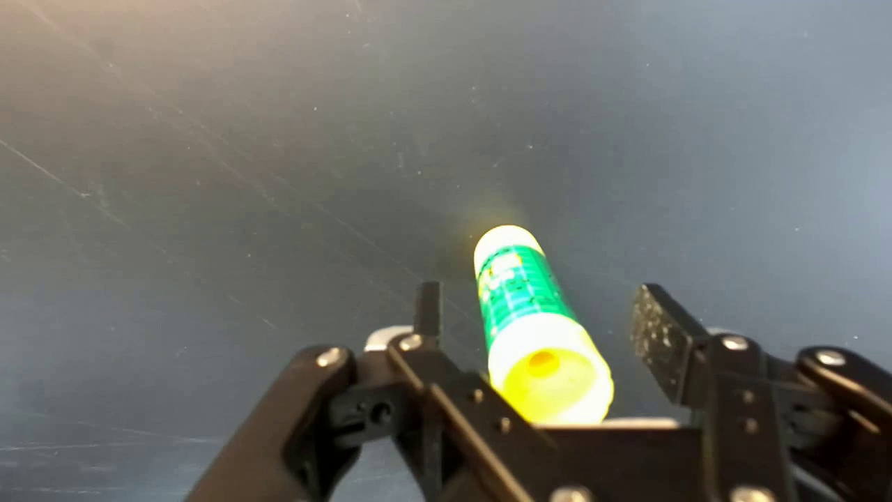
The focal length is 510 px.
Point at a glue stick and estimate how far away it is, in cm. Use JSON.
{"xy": [549, 370], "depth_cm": 13.9}
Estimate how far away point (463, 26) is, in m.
0.207
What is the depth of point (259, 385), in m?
0.261
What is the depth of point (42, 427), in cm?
27.1
